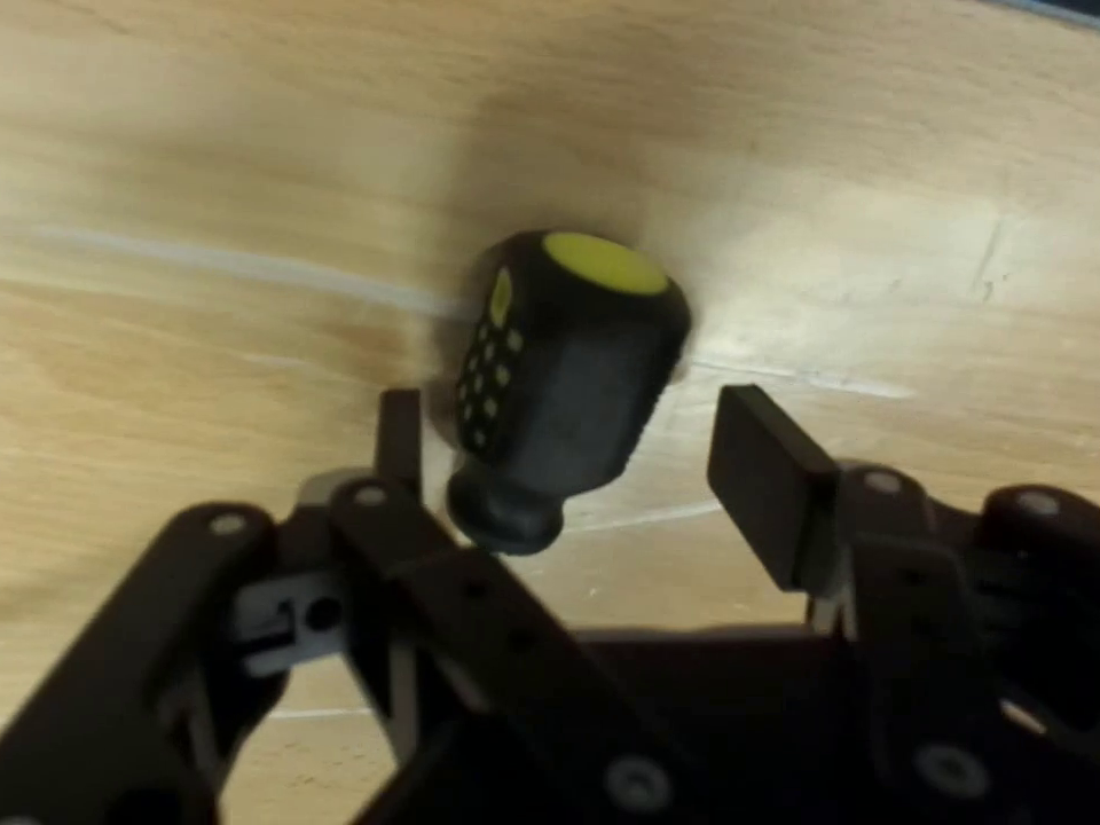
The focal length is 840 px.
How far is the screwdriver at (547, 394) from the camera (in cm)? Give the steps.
Actual size ≈ 3.3 cm
Endpoints: (460, 367), (645, 425)
Size in pixels = √((645 − 460)² + (425 − 367)²) = 194 px
Distance = focal length × actual size / size in pixels = 840 × 3.3 / 194 = 14.3 cm
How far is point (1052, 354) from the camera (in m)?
0.178
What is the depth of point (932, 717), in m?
0.076
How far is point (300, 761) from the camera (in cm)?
22.8
